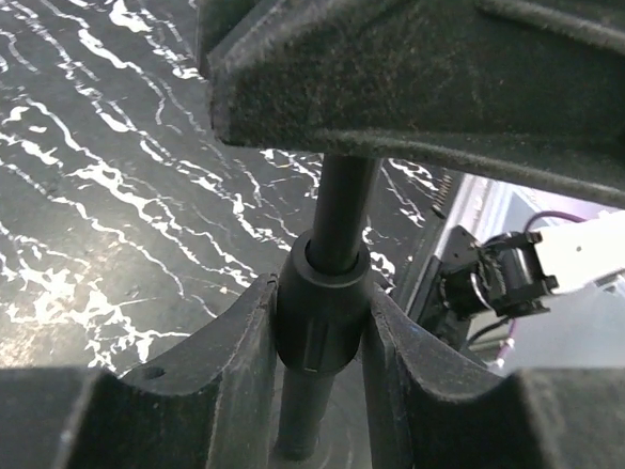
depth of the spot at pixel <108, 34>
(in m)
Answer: 0.472
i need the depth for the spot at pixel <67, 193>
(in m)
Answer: 0.400
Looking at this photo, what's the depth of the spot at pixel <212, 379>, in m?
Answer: 0.071
